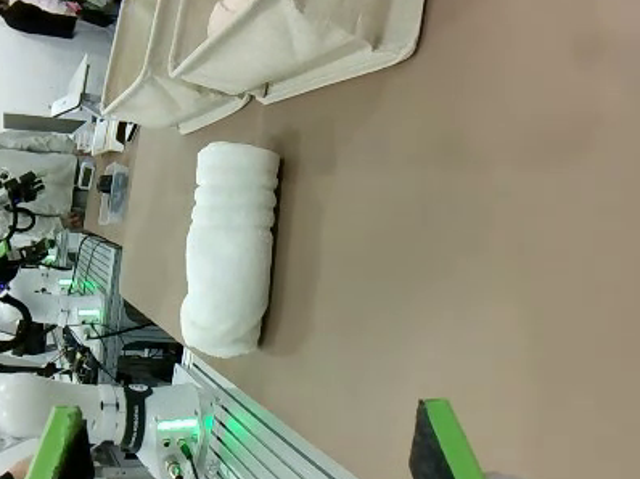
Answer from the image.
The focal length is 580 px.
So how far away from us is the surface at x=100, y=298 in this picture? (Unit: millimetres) The surface at x=100, y=298 sits about 2126 mm away.
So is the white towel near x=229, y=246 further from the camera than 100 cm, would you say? no
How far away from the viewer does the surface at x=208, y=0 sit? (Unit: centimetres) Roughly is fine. Close to 61 cm.
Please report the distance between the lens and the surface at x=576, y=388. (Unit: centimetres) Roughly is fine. Approximately 28 cm.
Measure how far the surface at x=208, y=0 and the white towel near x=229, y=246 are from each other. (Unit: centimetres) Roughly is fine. 29 cm
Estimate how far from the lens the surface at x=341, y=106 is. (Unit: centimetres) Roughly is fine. Roughly 51 cm from the viewpoint.
